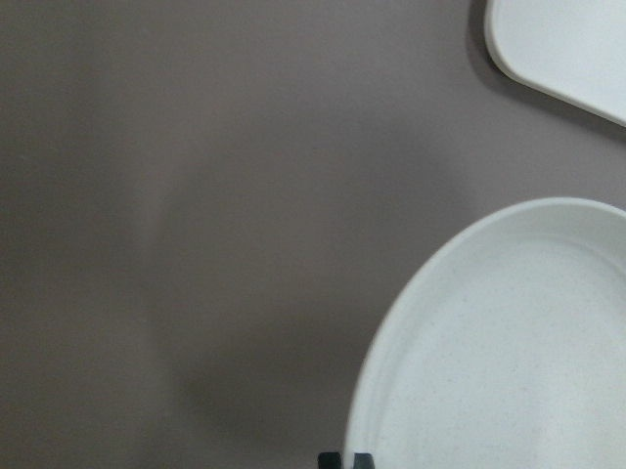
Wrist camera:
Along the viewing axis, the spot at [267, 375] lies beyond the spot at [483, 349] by 63 mm.
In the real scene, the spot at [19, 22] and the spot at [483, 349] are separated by 252 mm, point to point.
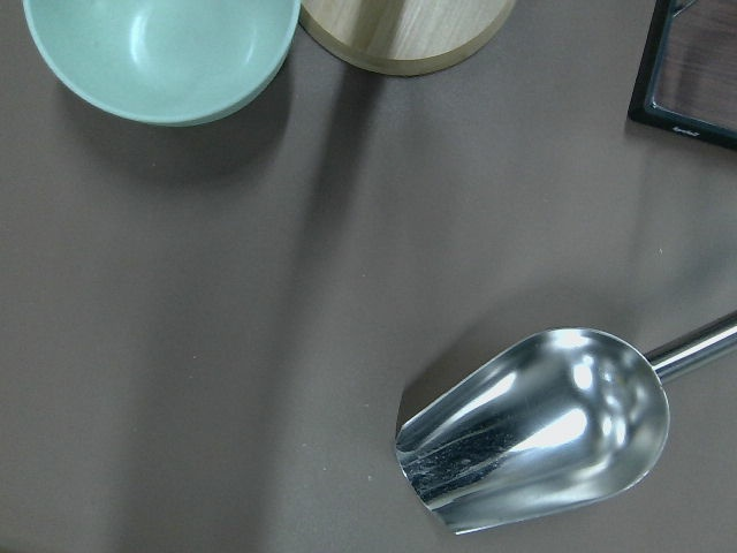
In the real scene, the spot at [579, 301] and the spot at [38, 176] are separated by 331 mm, point to point.
